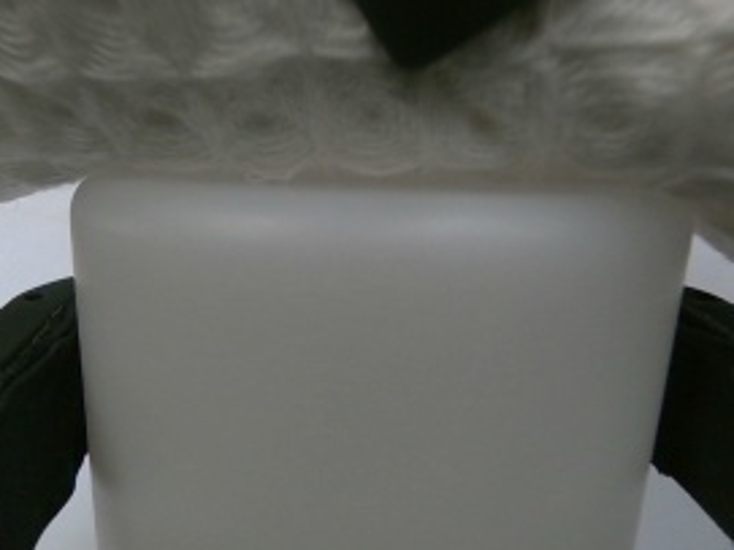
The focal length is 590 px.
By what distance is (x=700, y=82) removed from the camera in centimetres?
5.9

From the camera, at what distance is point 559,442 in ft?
0.22

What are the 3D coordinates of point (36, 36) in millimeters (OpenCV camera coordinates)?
(-33, -24, 56)

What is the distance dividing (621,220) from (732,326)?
0.092ft

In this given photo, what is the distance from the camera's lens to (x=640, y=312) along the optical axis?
68 mm

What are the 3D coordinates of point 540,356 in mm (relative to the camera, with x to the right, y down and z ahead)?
(18, 9, 66)

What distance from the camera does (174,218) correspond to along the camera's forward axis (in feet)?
0.21

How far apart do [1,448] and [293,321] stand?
3.9cm

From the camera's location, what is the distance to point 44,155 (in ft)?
0.21

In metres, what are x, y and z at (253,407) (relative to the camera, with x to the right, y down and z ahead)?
(-0.013, 0.015, 0.066)

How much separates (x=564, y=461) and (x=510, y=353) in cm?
1.5

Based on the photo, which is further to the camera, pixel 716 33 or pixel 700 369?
pixel 700 369

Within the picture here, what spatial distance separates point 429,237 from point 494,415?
22mm

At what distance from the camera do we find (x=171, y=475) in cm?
6.9

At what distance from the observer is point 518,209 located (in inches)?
2.56

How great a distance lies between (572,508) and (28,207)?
39.4 centimetres

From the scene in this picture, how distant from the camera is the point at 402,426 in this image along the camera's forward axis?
67 millimetres

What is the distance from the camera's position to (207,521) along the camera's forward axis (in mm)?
70

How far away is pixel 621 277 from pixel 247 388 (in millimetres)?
43
